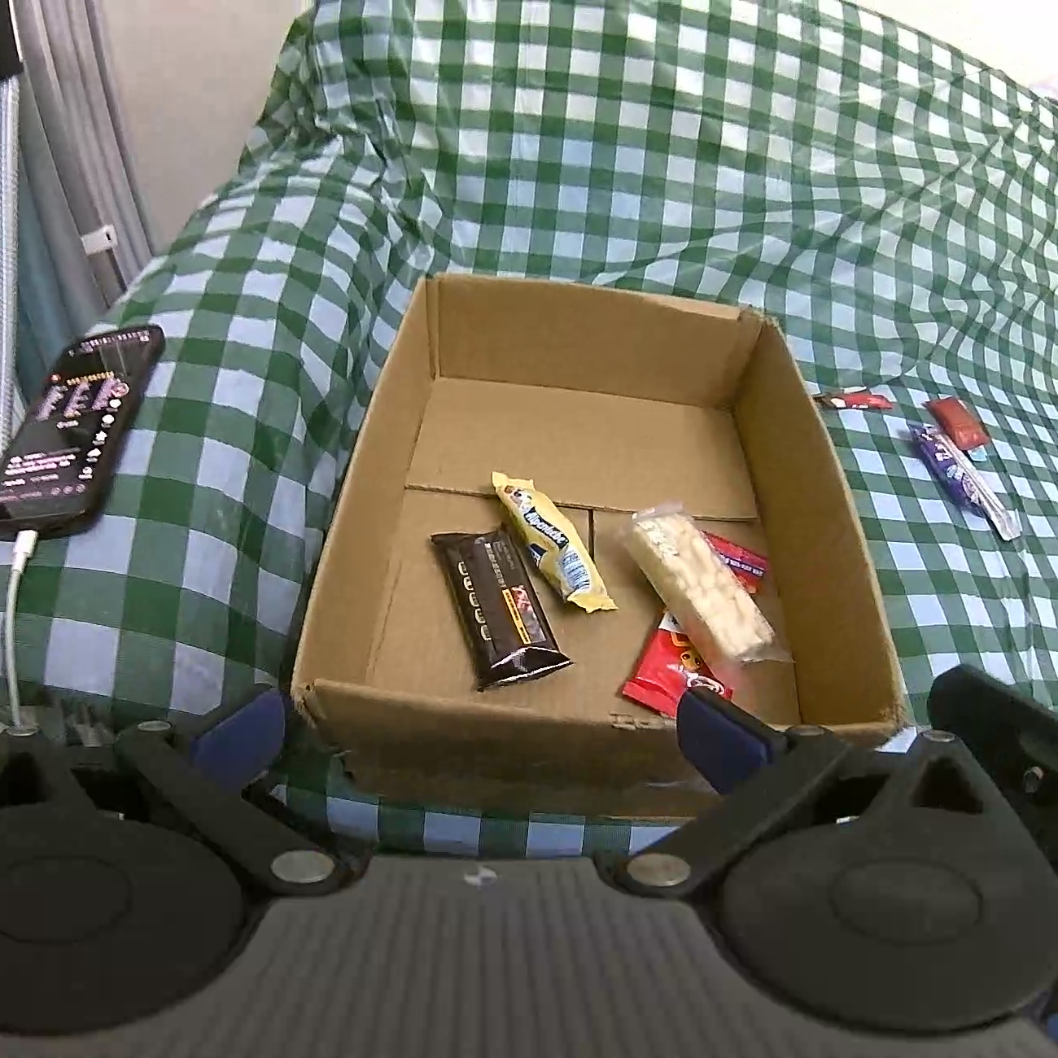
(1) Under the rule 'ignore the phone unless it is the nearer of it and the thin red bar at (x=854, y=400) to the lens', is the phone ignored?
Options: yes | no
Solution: no
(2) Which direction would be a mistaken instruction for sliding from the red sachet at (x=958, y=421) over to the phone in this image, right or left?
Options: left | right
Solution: right
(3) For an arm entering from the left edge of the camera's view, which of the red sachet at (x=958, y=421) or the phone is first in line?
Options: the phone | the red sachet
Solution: the phone
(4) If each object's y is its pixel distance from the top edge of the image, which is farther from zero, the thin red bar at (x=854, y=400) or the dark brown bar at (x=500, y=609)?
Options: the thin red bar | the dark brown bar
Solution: the dark brown bar
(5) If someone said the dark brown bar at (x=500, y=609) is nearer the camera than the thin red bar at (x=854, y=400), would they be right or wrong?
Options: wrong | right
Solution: right
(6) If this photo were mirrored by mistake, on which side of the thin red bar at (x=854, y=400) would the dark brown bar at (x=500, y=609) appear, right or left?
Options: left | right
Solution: right
